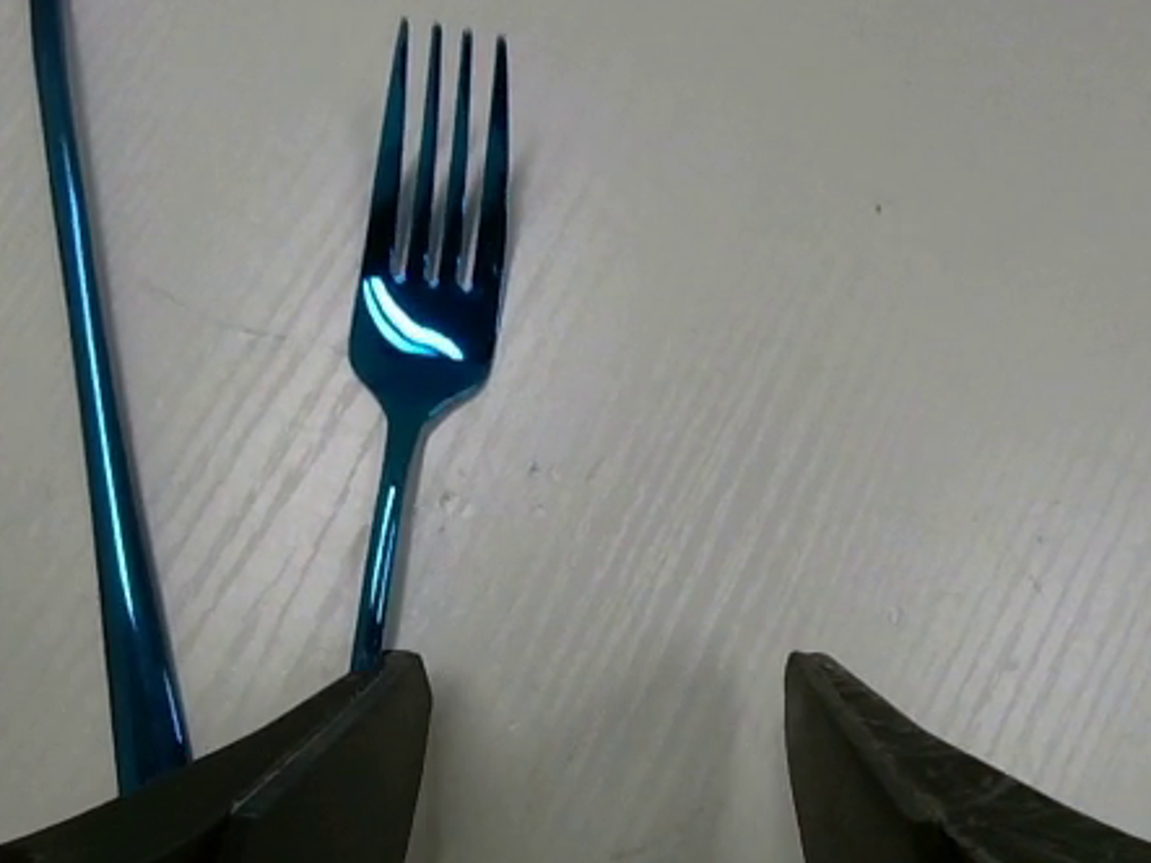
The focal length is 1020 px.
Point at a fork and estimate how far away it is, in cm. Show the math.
Position in the image: (427, 297)
Endpoints: (352, 342), (491, 360)
Size in pixels = √((491 - 352)² + (360 - 342)²) = 140 px
Physical size ≈ 2.2 cm
Depth = focal length × physical size / size in pixels = 1020 × 2.2 / 140 = 16.0 cm
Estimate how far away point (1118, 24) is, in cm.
18.5
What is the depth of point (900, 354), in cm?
17.2
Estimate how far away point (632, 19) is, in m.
0.175
